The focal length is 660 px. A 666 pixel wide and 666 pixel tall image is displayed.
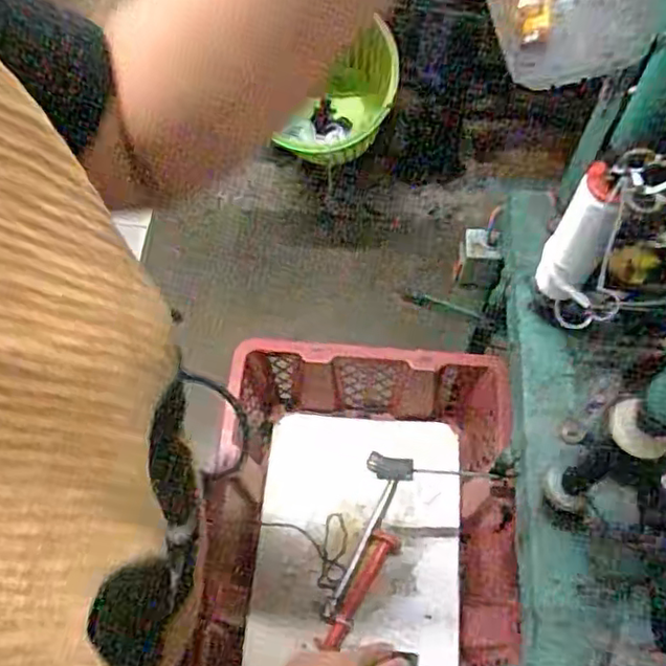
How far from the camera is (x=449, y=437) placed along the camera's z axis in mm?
925

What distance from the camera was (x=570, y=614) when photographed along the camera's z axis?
1.841 feet

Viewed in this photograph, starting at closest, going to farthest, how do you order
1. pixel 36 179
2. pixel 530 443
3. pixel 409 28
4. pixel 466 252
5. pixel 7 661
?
1. pixel 7 661
2. pixel 36 179
3. pixel 409 28
4. pixel 530 443
5. pixel 466 252

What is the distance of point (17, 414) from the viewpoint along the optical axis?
23.4cm

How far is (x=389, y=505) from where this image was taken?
2.982ft

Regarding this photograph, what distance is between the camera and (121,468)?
274mm

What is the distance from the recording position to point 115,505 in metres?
0.272

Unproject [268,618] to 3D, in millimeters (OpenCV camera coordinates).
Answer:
(-82, 362, 840)

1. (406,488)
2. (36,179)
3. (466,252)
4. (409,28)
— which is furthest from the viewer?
(406,488)

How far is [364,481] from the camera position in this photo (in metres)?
0.922

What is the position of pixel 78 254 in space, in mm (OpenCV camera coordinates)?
(-100, -31, 260)

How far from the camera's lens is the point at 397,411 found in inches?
37.13

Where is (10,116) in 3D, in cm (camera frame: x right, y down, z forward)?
(-11.6, -7.8, 23.8)

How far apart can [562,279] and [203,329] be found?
0.445 m

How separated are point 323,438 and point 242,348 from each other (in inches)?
7.40

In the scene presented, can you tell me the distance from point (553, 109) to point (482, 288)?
287mm

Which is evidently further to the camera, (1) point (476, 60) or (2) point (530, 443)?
(2) point (530, 443)

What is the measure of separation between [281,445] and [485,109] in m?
0.542

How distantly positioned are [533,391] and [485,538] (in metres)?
0.236

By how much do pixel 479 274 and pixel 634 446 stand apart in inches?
15.93

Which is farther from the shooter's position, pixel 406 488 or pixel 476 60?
pixel 406 488

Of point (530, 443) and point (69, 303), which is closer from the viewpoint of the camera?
point (69, 303)

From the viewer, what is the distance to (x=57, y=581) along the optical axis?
23.7 cm
